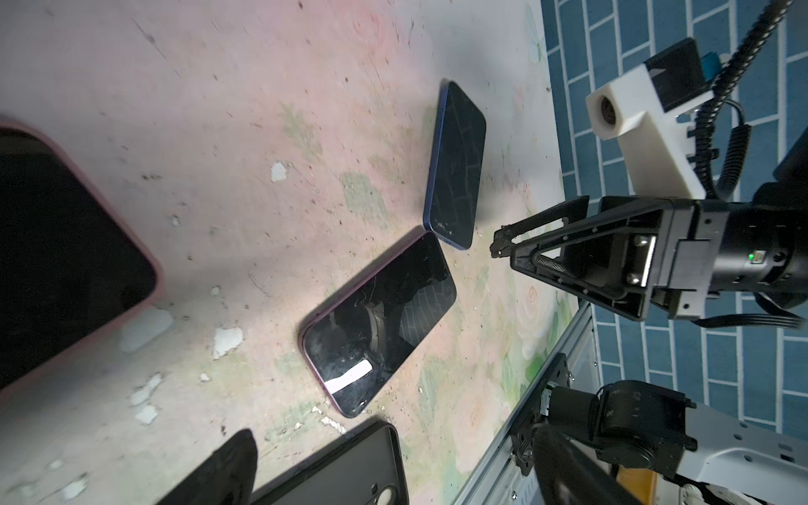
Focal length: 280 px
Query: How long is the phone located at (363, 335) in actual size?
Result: 145 millimeters
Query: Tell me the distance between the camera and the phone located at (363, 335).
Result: 204 millimeters
